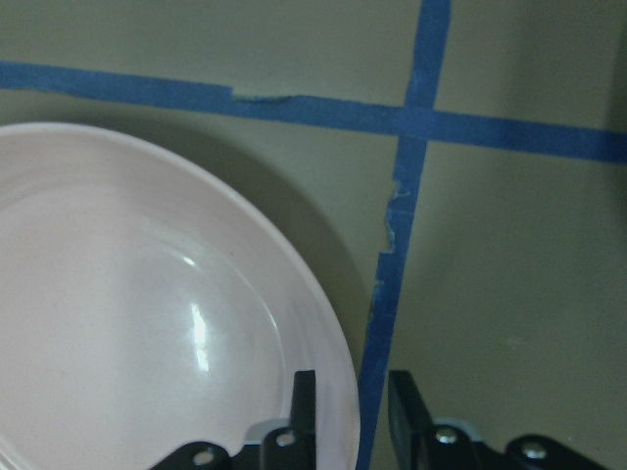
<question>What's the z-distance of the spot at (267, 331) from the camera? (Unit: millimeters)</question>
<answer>178</answer>
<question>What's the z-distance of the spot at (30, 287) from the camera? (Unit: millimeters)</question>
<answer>183</answer>
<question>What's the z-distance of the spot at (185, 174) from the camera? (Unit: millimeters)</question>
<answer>155</answer>
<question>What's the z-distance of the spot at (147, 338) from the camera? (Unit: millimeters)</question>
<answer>184</answer>
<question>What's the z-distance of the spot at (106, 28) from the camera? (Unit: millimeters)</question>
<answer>156</answer>
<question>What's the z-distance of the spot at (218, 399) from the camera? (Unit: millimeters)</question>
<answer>188</answer>
